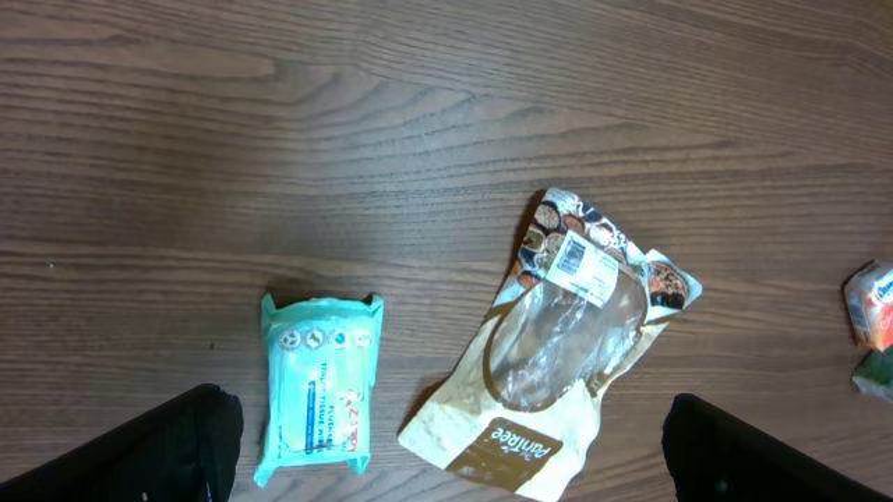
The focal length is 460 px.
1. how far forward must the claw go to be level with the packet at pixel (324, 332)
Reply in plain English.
For the fingertips to be even with the packet at pixel (324, 332), the arm must advance 16.8 cm.
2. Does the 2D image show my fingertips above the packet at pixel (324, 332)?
Nope.
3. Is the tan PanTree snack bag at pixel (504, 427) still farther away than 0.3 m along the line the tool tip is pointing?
Nope
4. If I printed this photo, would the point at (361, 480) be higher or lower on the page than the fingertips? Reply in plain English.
The point at (361, 480) is lower in the photo.
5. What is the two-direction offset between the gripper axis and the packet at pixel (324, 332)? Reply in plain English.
Aligning the claw with the packet at pixel (324, 332) in the gripper's own frame takes 8.0 cm to the left and 10.3 cm down.
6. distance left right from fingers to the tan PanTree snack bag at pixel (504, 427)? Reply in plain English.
The TCP must translate sideways to align with the tan PanTree snack bag at pixel (504, 427), by 4.1 cm to the right.
